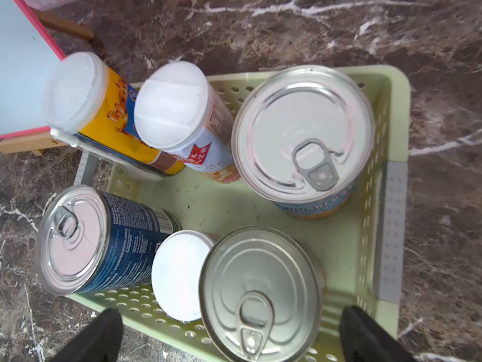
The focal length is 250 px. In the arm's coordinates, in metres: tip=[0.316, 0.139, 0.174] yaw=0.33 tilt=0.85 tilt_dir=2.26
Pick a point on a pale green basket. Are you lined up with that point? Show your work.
Pale green basket: at (212, 206)
Going straight down, the gripper lands at: (264, 305)
Offset right in the picture ~ -0.085 m
Offset up in the picture ~ 0.082 m
Picture right, in the arm's axes = (cos(yaw), sin(yaw)) = (cos(0.33), sin(0.33)) = (0.946, 0.324)
Picture up, in the arm's axes = (-sin(yaw), cos(yaw)) = (-0.324, 0.946)
Move = offset right * picture right + offset up * picture up = -0.085 * (0.946, 0.324) + 0.082 * (-0.324, 0.946) = (-0.107, 0.050) m
New position = tip + move = (0.316, 0.139) + (-0.107, 0.050) = (0.209, 0.189) m
Length of the move = sqrt((-0.107)**2 + 0.050**2) = 0.118 m
Lined up (within 0.02 m)? 0.118 >= 0.02, so no
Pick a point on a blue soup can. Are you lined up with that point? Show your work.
Blue soup can: at (102, 234)
Going straight down, the gripper lands at: (264, 305)
Offset right in the picture ~ -0.130 m
Offset up in the picture ~ 0.043 m
Picture right, in the arm's axes = (cos(yaw), sin(yaw)) = (cos(0.33), sin(0.33)) = (0.946, 0.324)
Picture up, in the arm's axes = (-sin(yaw), cos(yaw)) = (-0.324, 0.946)
Move = offset right * picture right + offset up * picture up = -0.130 * (0.946, 0.324) + 0.043 * (-0.324, 0.946) = (-0.137, -0.001) m
New position = tip + move = (0.316, 0.139) + (-0.137, -0.001) = (0.179, 0.138) m
Length of the move = sqrt((-0.137)**2 + (-0.001)**2) = 0.137 m
Lined up (within 0.02 m)? 0.137 >= 0.02, so no
